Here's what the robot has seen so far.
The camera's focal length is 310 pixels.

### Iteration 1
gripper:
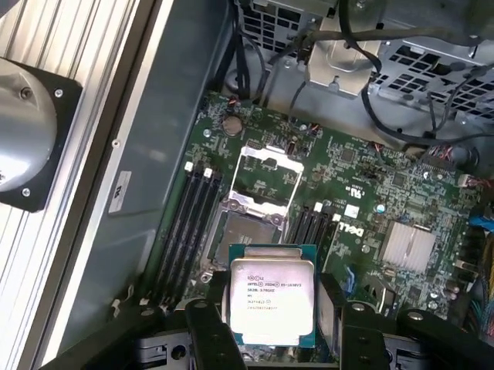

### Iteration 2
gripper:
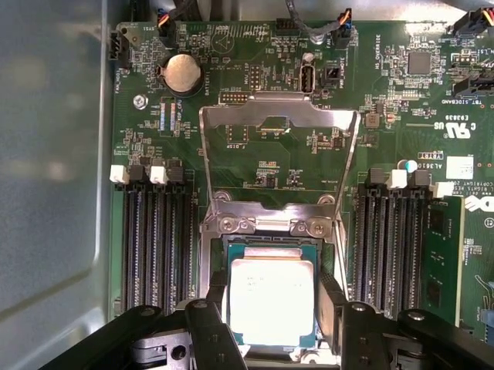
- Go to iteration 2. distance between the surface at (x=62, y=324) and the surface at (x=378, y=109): 7.3 inches
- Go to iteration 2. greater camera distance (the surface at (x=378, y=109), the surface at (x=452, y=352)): the surface at (x=378, y=109)
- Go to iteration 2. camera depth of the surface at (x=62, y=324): 5.4 inches
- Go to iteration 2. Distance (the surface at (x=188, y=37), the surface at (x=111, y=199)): 3.8 inches
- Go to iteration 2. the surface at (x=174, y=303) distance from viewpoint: 6.5 inches
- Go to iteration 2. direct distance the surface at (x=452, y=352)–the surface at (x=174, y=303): 5.0 inches
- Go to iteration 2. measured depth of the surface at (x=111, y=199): 6.5 inches
